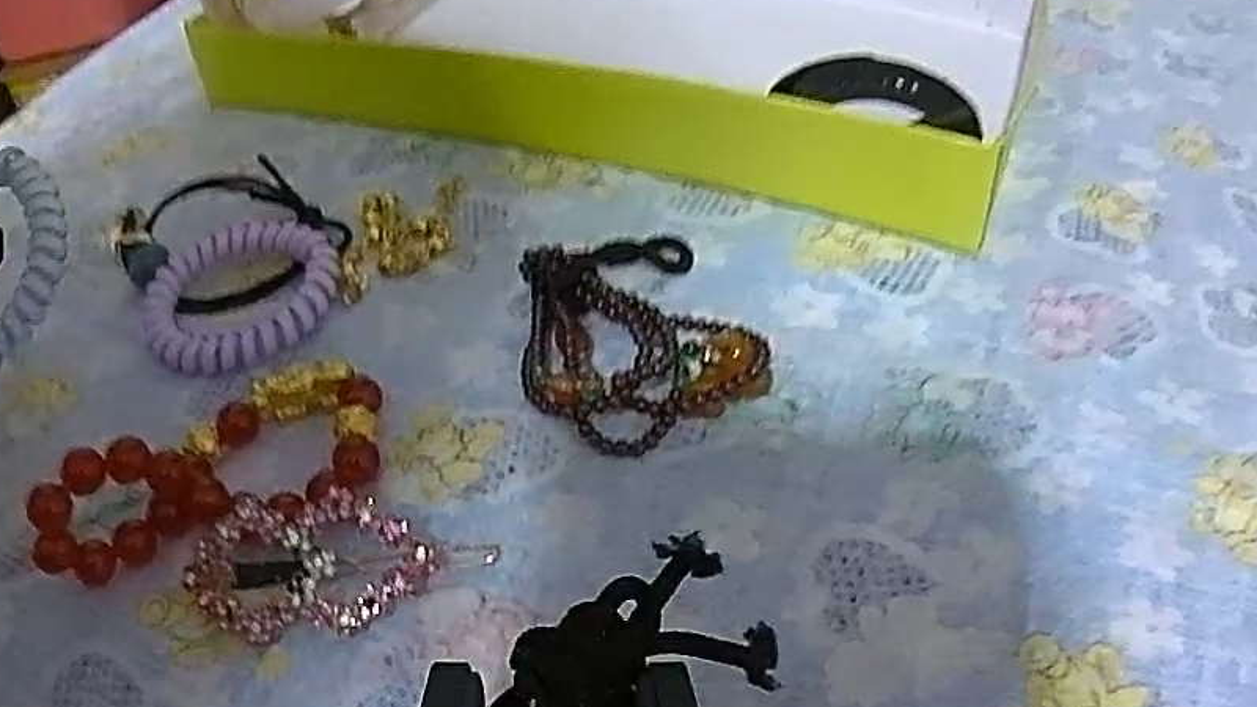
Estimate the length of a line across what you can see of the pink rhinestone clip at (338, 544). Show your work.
Physical span ≈ 2.8 cm
Endpoints: (334, 491), (345, 633)
Span in the image = √((345 − 334)² + (633 − 491)²) = 142 px
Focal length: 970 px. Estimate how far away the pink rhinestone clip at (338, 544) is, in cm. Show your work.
Distance = focal length × physical span ÷ span in the image = 970 × 2.8 ÷ 142 = 19.1 cm
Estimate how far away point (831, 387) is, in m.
0.203
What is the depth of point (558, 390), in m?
0.203
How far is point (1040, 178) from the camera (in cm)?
24.8
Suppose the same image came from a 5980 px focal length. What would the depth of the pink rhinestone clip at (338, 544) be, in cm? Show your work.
Distance = focal length × physical span ÷ span in the image = 5980 × 2.8 ÷ 142 = 117.9 cm
